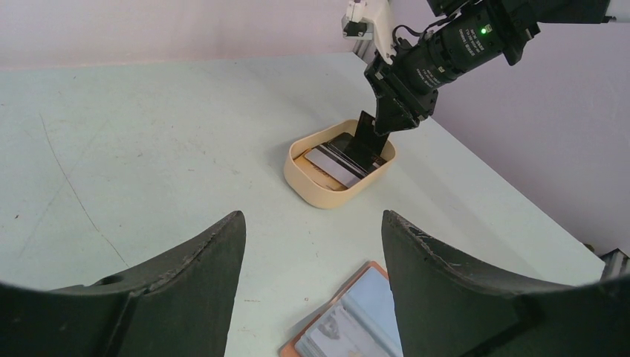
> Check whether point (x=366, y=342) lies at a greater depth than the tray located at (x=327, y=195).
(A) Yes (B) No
(B)
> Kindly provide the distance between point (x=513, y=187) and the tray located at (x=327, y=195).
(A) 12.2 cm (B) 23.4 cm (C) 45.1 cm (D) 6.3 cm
(C)
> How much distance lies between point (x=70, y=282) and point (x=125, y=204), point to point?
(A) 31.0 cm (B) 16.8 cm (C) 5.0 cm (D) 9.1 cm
(D)
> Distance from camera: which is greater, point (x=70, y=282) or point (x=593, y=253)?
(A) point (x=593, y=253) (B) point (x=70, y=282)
(A)
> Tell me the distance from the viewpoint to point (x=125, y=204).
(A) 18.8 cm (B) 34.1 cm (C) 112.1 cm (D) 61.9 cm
(B)
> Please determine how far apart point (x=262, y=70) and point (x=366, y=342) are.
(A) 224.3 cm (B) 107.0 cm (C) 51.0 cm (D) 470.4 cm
(C)
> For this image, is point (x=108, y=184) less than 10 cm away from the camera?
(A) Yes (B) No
(B)
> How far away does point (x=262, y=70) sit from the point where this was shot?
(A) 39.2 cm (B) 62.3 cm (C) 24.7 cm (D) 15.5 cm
(B)
